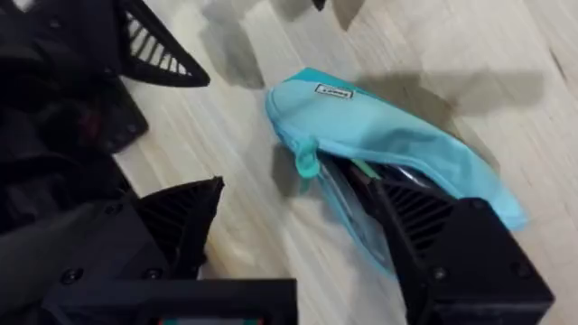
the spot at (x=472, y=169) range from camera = 24.8 cm.
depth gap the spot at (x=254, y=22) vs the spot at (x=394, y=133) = 8.6 cm.
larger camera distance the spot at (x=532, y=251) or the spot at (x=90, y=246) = The spot at (x=532, y=251).
